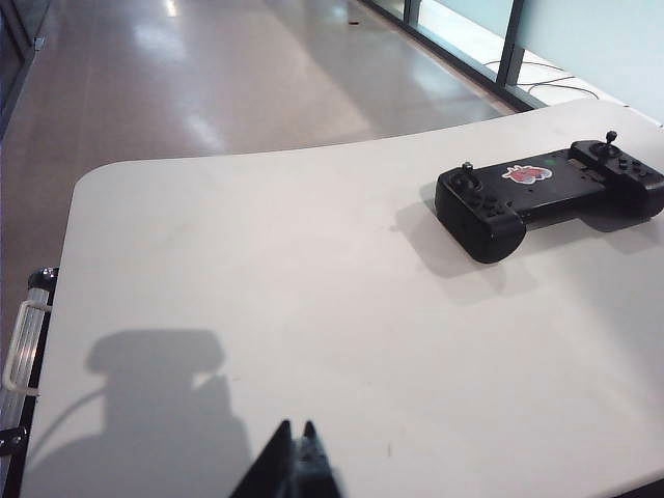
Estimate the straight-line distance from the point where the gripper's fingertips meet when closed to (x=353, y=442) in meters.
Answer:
0.229

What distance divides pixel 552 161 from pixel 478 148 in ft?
0.364

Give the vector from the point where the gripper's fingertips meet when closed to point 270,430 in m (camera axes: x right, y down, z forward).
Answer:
(-0.037, 0.081, 0.217)

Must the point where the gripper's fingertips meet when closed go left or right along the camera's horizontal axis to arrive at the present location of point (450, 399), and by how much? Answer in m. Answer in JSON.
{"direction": "right", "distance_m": 0.086}

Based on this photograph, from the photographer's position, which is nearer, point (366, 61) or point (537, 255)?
point (537, 255)

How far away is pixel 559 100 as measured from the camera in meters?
2.273

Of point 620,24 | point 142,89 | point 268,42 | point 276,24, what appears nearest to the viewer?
point 620,24

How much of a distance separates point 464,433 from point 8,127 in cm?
265.4

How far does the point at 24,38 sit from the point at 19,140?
118.9 centimetres

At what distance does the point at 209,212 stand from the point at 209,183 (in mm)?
56

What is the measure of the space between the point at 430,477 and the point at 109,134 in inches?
91.35

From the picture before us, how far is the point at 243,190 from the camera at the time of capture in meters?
0.525

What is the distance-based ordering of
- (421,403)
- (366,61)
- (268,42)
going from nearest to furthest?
1. (421,403)
2. (366,61)
3. (268,42)

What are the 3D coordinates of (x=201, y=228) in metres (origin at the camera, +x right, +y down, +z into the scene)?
(-0.139, -0.022, 0.472)

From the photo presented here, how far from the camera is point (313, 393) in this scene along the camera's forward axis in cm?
33.3

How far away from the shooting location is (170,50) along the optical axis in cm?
304.4

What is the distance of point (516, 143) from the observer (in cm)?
61.5

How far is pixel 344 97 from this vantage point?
2515 millimetres

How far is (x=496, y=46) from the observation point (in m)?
2.540

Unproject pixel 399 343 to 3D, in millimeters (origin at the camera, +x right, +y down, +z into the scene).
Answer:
(46, 73, 368)

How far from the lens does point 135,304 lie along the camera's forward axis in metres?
0.394

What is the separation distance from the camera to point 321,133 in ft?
7.231

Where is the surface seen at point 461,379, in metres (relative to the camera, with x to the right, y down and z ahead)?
(0.088, 0.094, 0.344)

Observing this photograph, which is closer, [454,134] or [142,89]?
[454,134]

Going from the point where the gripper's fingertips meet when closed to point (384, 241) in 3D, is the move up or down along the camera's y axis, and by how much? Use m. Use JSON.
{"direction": "up", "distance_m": 0.047}

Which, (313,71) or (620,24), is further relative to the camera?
(313,71)

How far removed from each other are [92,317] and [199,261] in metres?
0.098
